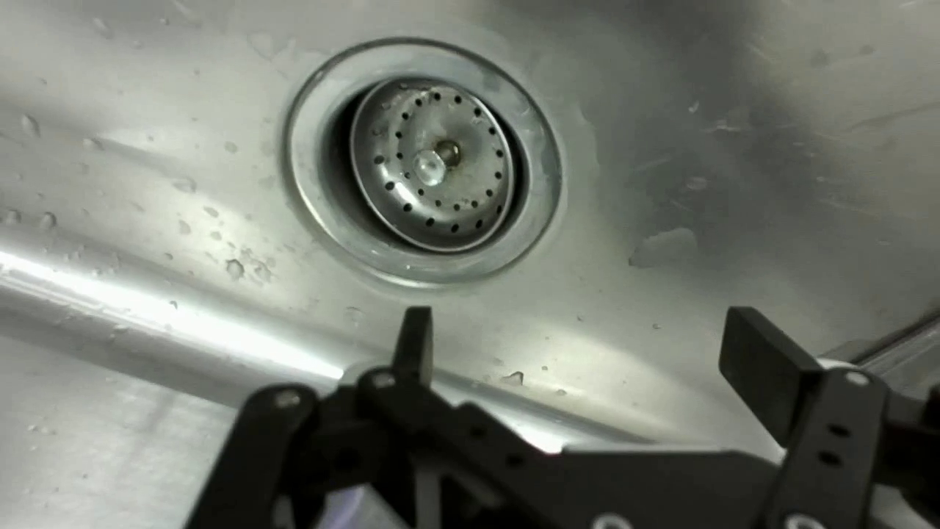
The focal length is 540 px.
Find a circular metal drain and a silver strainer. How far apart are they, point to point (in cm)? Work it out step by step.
Circular metal drain: pixel (543, 170), depth ≈ 21.6 cm
Silver strainer: pixel (466, 170), depth ≈ 23.1 cm
Offset across the image ≈ 3.1 cm
Depth offset = 23.1 - 21.6 = 1.5 cm
Straight-line distance = √(offset across the image² + depth offset²) = √(3.1² + 1.5²) = 3.4 cm
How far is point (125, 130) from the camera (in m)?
0.218
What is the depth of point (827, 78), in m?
0.178
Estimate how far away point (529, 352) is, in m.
0.284
